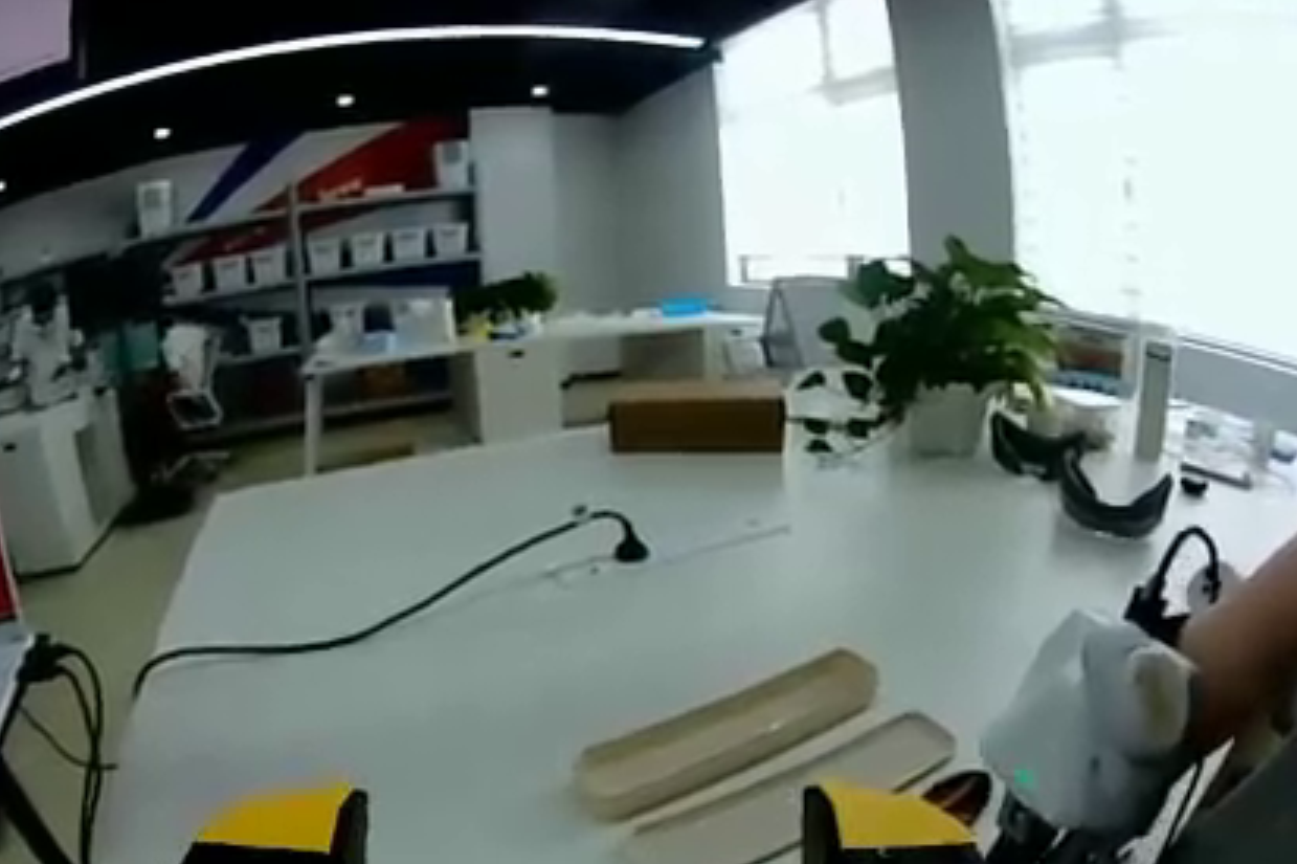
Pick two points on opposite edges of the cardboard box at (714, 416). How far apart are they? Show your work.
True size ~ 29.6 cm
Edges: (610, 416), (783, 416)
Size in pixels = 783 - 610 = 173 px
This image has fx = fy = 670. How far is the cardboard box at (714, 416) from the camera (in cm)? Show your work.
Depth = focal length * true size / size in pixels = 670 * 29.6 / 173 = 114.6 cm
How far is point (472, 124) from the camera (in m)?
5.362
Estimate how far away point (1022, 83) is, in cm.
220.5
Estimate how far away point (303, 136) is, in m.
4.986
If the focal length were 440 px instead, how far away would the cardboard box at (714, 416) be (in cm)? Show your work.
Depth = focal length * true size / size in pixels = 440 * 29.6 / 173 = 75.3 cm
